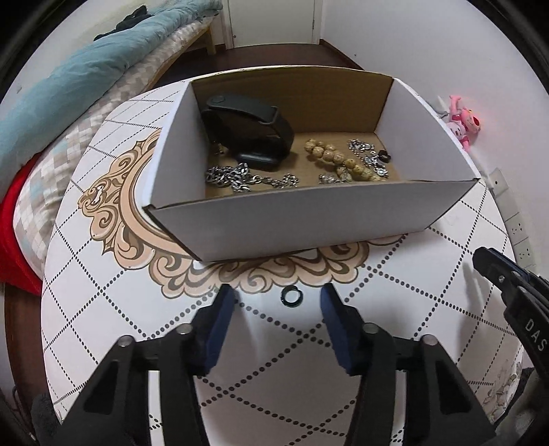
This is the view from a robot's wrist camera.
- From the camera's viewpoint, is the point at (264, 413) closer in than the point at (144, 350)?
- no
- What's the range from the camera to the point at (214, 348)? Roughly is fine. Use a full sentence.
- The point at (214, 348) lies at roughly 8 centimetres from the camera.
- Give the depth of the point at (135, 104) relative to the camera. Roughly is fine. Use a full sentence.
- Relative to the camera, the point at (135, 104) sits at a depth of 25 centimetres.
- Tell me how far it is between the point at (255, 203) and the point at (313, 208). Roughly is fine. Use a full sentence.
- The point at (255, 203) and the point at (313, 208) sit about 3 centimetres from each other.
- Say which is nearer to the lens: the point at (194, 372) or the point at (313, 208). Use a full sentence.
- When the point at (194, 372) and the point at (313, 208) are compared by distance to the camera, the closer is the point at (194, 372).
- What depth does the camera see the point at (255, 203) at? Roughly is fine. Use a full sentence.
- In this image, the depth of the point at (255, 203) is roughly 8 centimetres.
